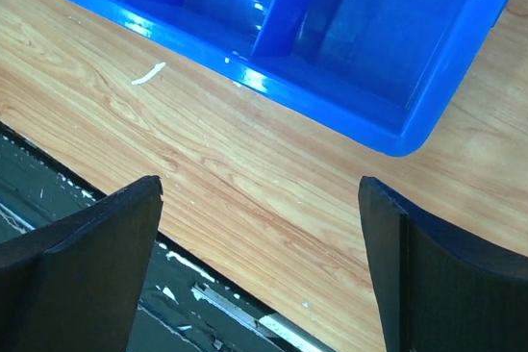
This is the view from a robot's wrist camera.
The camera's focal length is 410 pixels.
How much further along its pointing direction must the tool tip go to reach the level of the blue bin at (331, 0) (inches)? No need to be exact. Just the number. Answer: 5
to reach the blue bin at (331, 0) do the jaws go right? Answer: Yes
